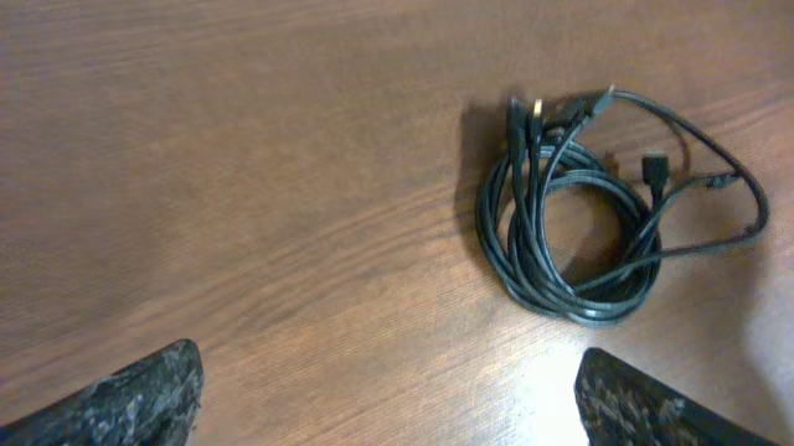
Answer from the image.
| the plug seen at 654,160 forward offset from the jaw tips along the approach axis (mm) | 201 |
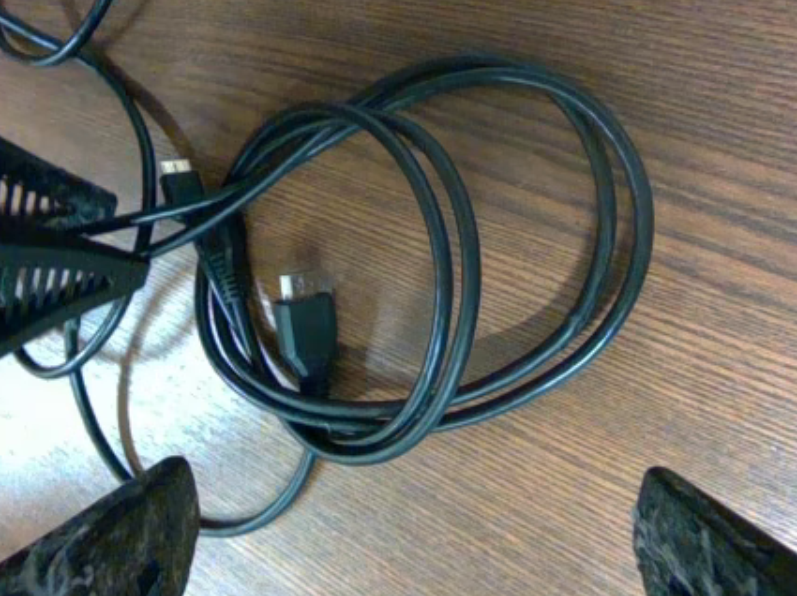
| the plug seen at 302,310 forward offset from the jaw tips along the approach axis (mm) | 129 |
